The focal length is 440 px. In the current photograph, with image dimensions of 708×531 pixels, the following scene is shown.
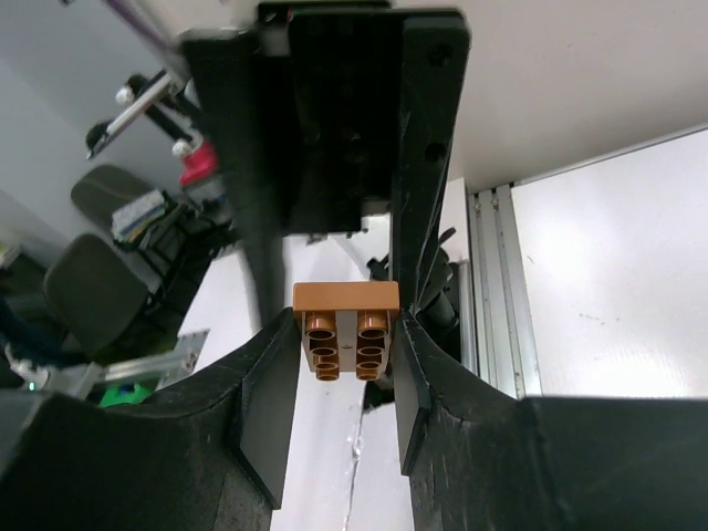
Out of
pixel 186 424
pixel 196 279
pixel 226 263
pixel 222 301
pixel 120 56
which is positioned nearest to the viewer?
pixel 186 424

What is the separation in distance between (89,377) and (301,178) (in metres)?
0.904

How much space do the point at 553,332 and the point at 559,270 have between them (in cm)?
9.1

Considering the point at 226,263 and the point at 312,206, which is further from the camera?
the point at 226,263

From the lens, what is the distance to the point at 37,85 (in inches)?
87.63

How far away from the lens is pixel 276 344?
0.107 meters

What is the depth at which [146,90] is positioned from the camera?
80.8 centimetres

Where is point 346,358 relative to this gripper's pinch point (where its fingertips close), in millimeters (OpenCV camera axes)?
(0, 16, 8)

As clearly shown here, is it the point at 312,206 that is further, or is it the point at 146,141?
the point at 146,141

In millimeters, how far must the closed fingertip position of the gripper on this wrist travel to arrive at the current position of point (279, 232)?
41

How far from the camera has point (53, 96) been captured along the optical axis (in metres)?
2.266

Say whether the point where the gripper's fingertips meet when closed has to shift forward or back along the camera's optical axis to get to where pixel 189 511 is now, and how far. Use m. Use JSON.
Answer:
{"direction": "back", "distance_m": 0.088}

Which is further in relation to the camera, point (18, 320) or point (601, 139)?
point (18, 320)

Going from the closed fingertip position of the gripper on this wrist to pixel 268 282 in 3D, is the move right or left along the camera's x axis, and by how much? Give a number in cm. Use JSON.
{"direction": "left", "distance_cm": 2.8}

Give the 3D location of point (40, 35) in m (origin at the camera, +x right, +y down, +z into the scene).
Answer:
(-1.548, -1.085, 2.058)

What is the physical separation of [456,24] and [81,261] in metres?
2.120

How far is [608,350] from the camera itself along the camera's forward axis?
449 millimetres

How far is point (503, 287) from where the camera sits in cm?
57.4

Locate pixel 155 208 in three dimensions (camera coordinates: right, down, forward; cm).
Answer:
(-123.2, -31.9, 255.3)

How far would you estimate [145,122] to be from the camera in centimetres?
246.2

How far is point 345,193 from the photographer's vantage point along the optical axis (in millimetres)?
195

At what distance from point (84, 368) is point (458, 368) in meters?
1.028

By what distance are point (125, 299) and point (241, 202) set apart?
2.182 meters

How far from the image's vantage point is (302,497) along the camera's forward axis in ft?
1.664

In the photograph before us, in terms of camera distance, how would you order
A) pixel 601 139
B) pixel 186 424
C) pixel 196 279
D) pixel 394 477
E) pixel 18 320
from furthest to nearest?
pixel 196 279
pixel 18 320
pixel 601 139
pixel 394 477
pixel 186 424

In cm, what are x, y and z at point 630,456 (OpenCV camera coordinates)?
(1.9, 1.4, 3.1)

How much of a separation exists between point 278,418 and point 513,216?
1.982 ft
